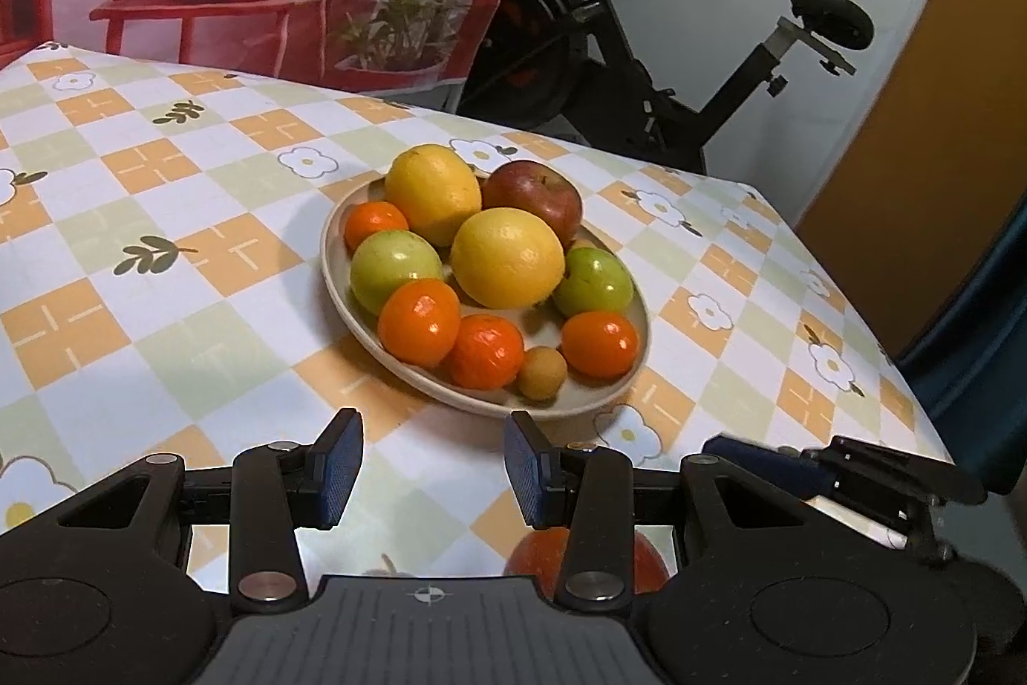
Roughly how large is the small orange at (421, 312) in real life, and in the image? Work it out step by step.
Real span ≈ 3.9 cm
Opposite edges: (406, 362), (433, 279)
Span in pixels = √((433 − 406)² + (362 − 279)²) = 87 px
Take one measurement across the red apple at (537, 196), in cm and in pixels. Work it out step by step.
Real span ≈ 6.3 cm
Opposite edges: (490, 174), (581, 218)
Span in pixels = √((581 − 490)² + (218 − 174)²) = 101 px
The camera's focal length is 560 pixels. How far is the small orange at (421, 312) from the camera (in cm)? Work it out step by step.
Distance = focal length × real span / span in pixels = 560 × 3.9 / 87 = 25.1 cm
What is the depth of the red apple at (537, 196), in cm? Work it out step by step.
Distance = focal length × real span / span in pixels = 560 × 6.3 / 101 = 34.9 cm
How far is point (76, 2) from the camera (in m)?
0.573
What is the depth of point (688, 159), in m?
1.181
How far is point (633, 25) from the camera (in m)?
1.381
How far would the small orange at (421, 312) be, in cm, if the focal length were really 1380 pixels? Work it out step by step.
Distance = focal length × real span / span in pixels = 1380 × 3.9 / 87 = 61.9 cm
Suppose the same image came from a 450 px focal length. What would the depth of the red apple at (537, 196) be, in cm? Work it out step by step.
Distance = focal length × real span / span in pixels = 450 × 6.3 / 101 = 28.1 cm
